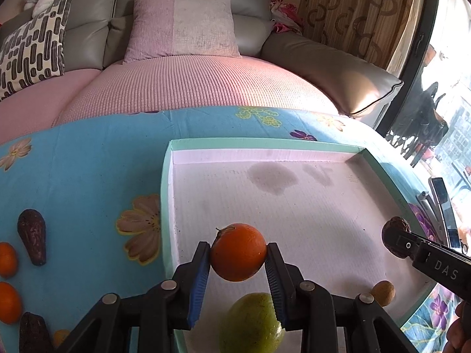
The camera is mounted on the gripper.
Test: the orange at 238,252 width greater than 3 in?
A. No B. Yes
A. No
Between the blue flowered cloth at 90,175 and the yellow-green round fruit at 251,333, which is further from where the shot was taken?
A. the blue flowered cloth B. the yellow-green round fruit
A. the blue flowered cloth
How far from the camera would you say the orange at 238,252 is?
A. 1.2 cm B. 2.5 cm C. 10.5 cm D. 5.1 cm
C. 10.5 cm
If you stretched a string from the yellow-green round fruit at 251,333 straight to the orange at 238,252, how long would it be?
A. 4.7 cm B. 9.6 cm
A. 4.7 cm
